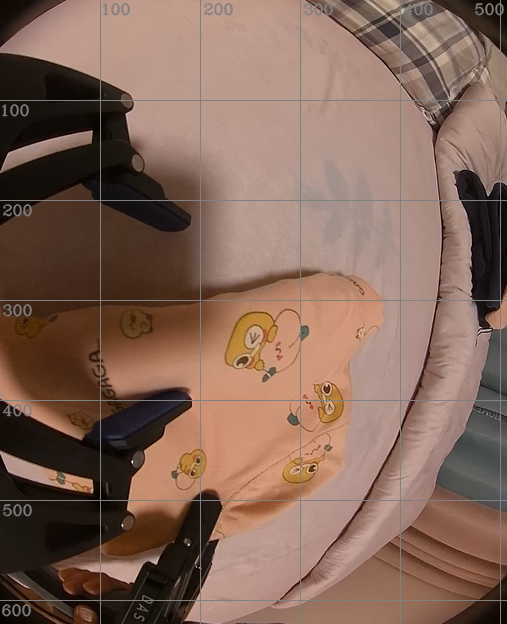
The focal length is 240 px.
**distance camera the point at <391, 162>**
~19.9 centimeters

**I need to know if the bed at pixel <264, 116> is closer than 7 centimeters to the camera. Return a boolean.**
False

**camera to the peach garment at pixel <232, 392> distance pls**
~11.5 centimeters

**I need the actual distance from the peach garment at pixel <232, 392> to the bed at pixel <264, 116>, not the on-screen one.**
~16.7 centimeters

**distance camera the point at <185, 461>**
~11.4 centimeters

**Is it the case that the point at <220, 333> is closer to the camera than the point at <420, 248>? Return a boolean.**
True

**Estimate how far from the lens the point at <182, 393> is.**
~9.7 centimeters

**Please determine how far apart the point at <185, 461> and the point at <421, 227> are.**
~35.5 centimeters

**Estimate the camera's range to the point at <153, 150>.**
~9.3 centimeters

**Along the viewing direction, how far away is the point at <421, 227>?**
~25.1 centimeters

